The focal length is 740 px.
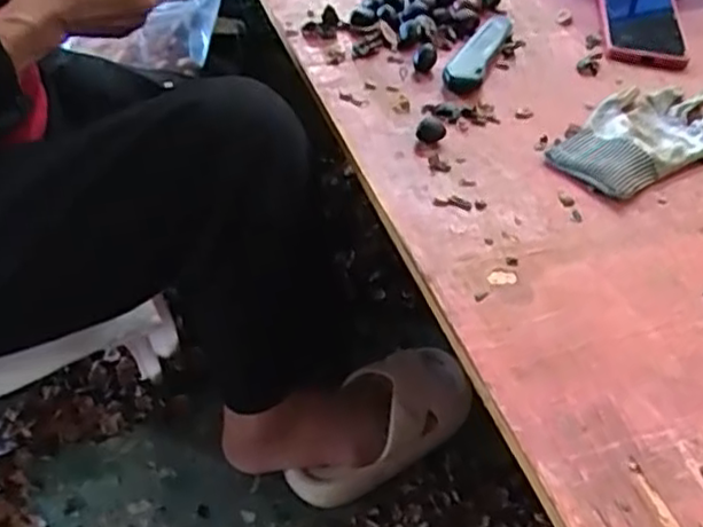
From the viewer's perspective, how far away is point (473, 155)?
0.57 m

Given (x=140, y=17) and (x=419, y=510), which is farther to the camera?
(x=419, y=510)

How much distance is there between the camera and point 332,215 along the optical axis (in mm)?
1143

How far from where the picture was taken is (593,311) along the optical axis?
1.518 feet

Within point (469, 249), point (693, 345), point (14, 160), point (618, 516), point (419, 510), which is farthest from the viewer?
point (419, 510)

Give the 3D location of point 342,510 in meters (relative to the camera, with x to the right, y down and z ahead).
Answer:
(-0.010, 0.262, 0.789)

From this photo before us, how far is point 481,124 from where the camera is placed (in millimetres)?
607

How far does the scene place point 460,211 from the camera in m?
0.52

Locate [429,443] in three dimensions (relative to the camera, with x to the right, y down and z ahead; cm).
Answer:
(8.7, 20.2, 82.9)

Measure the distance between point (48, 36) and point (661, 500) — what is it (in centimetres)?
52.3

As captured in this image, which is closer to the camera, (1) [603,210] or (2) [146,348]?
(1) [603,210]

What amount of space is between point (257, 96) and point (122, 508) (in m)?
0.47

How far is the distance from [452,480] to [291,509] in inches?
6.85

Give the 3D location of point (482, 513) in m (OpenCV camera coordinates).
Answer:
(0.137, 0.263, 0.774)

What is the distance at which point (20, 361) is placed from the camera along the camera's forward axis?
0.69 meters

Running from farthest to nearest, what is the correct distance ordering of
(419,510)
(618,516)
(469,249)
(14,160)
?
(419,510), (14,160), (469,249), (618,516)

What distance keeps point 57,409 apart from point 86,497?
11.1cm

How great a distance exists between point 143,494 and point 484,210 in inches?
20.03

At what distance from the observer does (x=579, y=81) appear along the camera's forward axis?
2.192ft

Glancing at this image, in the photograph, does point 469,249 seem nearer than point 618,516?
No

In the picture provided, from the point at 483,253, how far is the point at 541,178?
0.344 ft

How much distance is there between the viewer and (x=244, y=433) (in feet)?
2.56

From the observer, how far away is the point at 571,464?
37.5cm
